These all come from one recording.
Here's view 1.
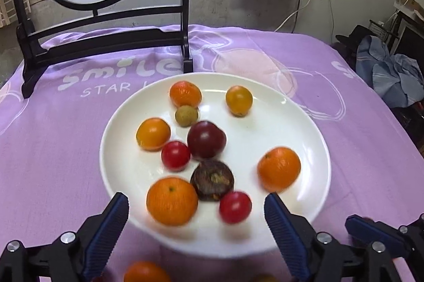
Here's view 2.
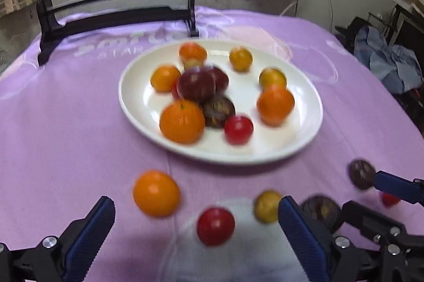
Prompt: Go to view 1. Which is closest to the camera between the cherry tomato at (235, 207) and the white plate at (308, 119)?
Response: The cherry tomato, it seems.

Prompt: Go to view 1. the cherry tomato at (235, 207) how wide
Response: 3.0 centimeters or so.

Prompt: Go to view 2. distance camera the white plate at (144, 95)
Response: 25.5 centimeters, roughly.

